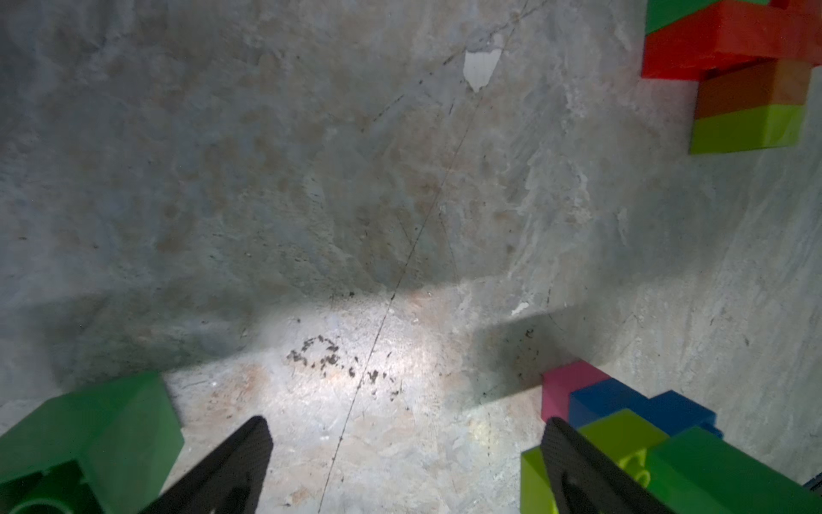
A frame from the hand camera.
| depth to the green brick at (709, 479) | 11.0 centimeters |
| up/down move to align with the green brick at (709, 479) (tool frame) | 3.1 centimeters down |
| required lateral move for the green brick at (709, 479) | Right |
